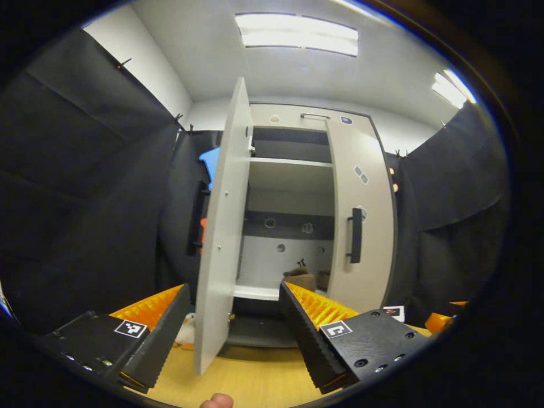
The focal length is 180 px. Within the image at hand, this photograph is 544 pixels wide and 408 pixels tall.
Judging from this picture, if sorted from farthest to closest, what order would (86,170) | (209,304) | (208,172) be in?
(208,172) > (86,170) > (209,304)

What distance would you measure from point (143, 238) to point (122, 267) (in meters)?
0.22

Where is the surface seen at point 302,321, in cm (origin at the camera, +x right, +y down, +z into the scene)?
(2.3, 8.2, 9.0)

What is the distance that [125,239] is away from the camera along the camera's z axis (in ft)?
2.03

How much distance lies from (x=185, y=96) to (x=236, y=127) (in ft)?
6.86

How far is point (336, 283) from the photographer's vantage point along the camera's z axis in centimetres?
39.8

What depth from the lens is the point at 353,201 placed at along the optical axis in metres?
0.45

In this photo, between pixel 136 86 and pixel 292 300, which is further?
pixel 136 86

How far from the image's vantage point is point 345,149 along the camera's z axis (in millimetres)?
486

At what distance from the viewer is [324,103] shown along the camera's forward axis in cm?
183.9

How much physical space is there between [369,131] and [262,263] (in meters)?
0.72

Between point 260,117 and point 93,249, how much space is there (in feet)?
2.87

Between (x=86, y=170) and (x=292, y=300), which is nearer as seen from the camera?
(x=292, y=300)

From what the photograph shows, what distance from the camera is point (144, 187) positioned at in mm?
769

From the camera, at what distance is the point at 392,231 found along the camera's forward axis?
44.5cm

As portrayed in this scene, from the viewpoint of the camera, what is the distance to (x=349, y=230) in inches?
16.95

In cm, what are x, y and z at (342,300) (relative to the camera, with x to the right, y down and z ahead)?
(19.9, 28.0, 39.0)
